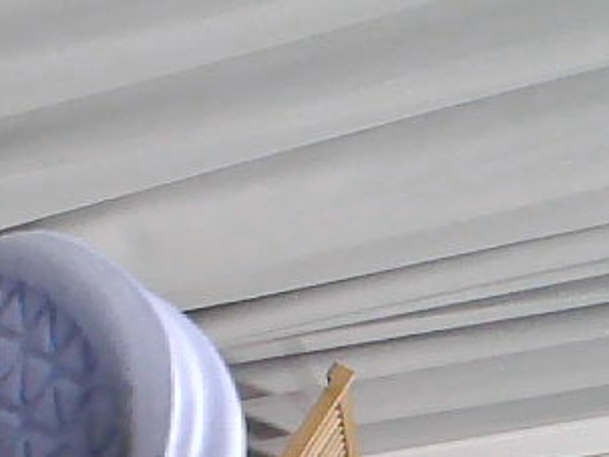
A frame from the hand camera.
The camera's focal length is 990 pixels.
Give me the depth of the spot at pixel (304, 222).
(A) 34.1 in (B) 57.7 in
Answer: A
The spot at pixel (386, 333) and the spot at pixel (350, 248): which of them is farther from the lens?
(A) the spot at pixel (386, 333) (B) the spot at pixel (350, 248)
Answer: A
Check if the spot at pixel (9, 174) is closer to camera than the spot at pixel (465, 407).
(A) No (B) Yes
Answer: B
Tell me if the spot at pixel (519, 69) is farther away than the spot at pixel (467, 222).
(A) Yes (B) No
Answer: B
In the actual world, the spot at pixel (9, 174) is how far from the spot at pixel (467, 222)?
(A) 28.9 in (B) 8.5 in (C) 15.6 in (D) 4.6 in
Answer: C
